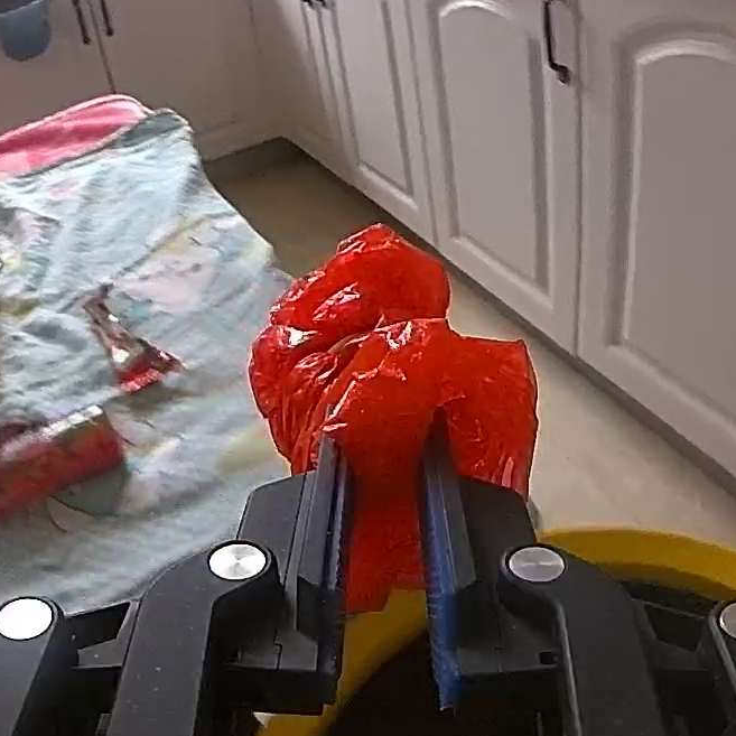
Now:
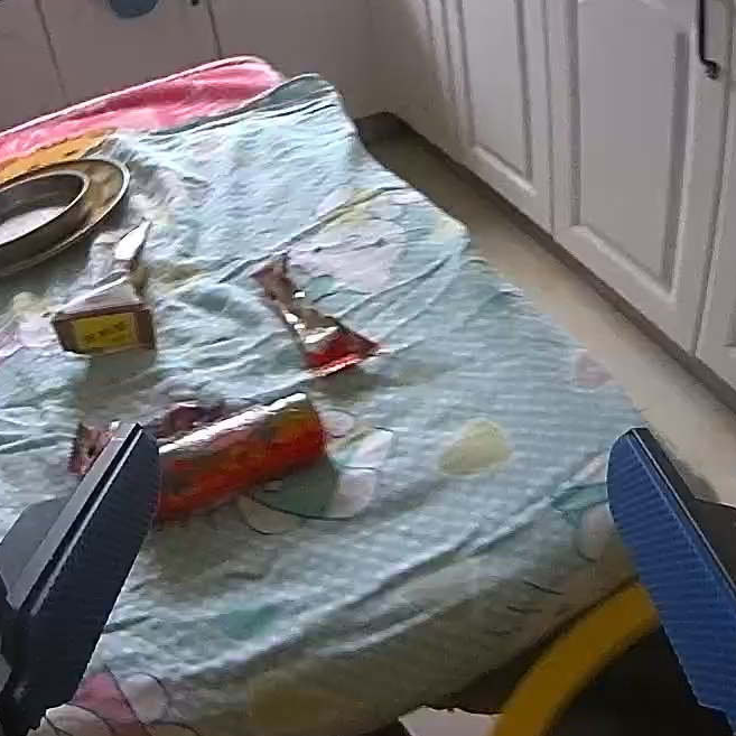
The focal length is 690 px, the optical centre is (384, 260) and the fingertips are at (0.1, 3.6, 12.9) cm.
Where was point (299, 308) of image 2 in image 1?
[112, 332]
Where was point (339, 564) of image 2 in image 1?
[122, 554]
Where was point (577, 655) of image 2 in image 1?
[349, 653]
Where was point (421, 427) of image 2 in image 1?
[208, 433]
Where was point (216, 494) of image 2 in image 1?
[29, 498]
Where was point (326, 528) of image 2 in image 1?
[115, 524]
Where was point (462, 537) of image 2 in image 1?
[225, 528]
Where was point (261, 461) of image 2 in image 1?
[62, 468]
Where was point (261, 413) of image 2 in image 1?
[65, 426]
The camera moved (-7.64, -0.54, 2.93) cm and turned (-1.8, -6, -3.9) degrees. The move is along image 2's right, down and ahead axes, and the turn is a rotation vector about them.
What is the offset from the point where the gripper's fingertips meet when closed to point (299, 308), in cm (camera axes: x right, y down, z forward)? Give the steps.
Same point in image 1: (112, 332)
Lens distortion: too large to triangulate
Depth by eye ≈ 37.3 cm
Right of the camera = (x − centre x) × depth ÷ focal length = (299 − 384) × 37.3 ÷ 690 = -4.6 cm
Down from the camera = (y − centre y) × depth ÷ focal length = (308 − 260) × 37.3 ÷ 690 = 2.6 cm
Offset = (right, down, depth) − fingertips = (-4.6, 2.6, 37.3) − (0.1, 3.6, 12.9) = (-4.7, -1.0, 24.4) cm
Between the fingers? no
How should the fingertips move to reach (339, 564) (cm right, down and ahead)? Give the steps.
Same point in image 1: (122, 554)
Lens distortion: too large to triangulate
Depth by eye ≈ 25.1 cm
Right of the camera ≈ -1.7 cm
Down from the camera ≈ 11.9 cm
Offset = (right, down, depth) − fingertips = (-1.7, 11.9, 25.1) − (0.1, 3.6, 12.9) = (-1.8, 8.3, 12.2) cm
Between the fingers? no
